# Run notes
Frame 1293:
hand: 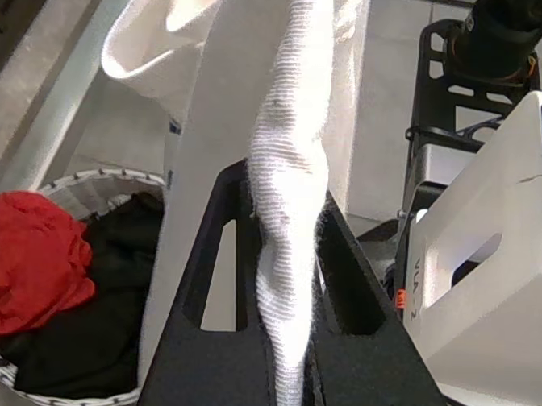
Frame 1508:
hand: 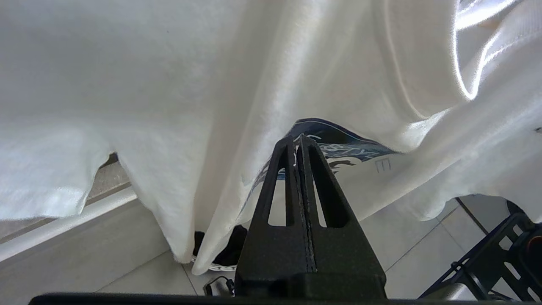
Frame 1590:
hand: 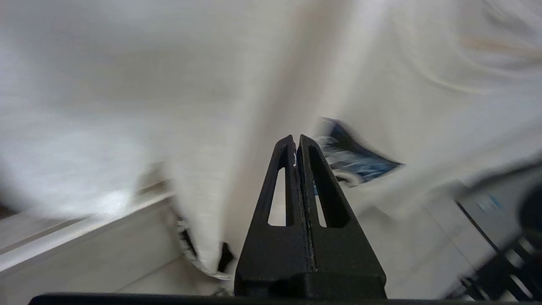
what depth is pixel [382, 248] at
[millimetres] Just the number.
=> 1203
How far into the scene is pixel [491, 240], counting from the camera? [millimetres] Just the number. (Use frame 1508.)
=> 473
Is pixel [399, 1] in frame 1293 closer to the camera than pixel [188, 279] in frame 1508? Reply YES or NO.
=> NO
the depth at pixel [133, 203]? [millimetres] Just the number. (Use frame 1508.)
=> 1107
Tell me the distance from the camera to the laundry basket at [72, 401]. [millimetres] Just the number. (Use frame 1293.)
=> 660
